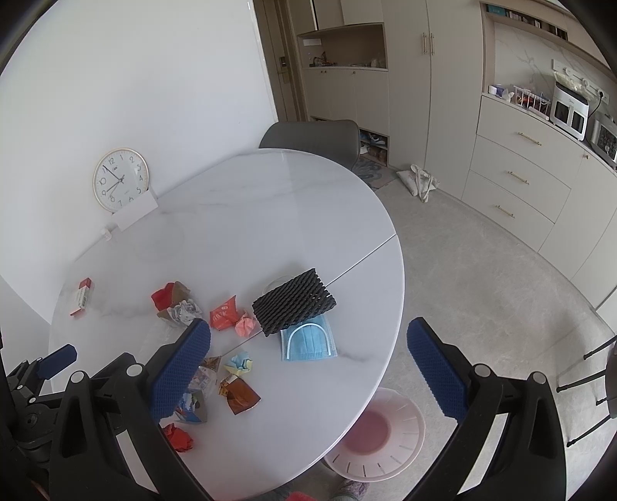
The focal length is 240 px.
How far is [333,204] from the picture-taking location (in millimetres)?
620

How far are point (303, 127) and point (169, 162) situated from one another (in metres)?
0.589

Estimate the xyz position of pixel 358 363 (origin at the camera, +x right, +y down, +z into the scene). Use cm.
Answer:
(8.2, 17.6, 34.5)

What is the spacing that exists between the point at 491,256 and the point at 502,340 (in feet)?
2.017

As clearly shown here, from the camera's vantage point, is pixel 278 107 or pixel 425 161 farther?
pixel 278 107

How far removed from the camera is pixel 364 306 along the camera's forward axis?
0.413m

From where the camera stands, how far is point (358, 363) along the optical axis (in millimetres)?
346

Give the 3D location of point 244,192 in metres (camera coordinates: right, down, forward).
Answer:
(-0.204, -0.196, 0.731)

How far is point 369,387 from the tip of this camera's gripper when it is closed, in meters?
0.270

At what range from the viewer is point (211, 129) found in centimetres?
84.6

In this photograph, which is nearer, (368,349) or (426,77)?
(368,349)

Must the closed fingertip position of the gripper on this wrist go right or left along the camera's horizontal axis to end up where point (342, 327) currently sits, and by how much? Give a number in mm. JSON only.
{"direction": "right", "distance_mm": 58}

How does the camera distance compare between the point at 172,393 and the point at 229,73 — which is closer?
the point at 172,393

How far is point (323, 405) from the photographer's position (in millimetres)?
308

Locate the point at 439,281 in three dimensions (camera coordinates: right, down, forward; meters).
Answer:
(0.773, 0.162, 1.238)

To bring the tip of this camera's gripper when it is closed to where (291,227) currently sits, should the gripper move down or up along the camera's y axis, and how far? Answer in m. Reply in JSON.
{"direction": "up", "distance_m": 0.101}

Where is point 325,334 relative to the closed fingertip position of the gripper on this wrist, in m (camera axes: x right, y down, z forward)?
(0.028, 0.096, 0.244)

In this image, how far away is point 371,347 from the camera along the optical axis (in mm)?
360

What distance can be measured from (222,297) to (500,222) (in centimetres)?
190.9

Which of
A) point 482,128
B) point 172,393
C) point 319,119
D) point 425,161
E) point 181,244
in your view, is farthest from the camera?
point 319,119

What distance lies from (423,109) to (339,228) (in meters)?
1.573

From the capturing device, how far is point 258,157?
2.972 ft

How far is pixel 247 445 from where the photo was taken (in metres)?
0.271

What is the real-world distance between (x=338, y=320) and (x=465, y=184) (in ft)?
5.690

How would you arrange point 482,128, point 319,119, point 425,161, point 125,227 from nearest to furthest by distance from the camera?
point 125,227
point 482,128
point 425,161
point 319,119

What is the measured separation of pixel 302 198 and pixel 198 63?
724 mm

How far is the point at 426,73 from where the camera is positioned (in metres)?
1.177
